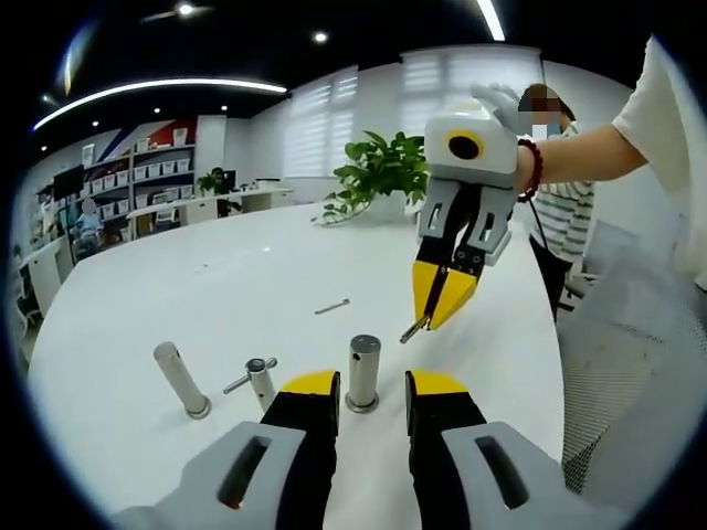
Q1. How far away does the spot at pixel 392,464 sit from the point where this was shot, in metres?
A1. About 0.115 m.

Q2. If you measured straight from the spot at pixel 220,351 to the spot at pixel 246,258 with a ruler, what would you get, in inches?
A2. Estimated: 11.4 in.

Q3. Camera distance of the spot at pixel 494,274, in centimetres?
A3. It's 45.1 cm away.

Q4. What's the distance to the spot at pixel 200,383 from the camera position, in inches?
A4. I'd say 6.0 in.

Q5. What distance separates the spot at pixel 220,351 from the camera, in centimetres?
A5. 19.7 cm, roughly.

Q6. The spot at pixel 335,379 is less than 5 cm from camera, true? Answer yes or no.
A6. No.

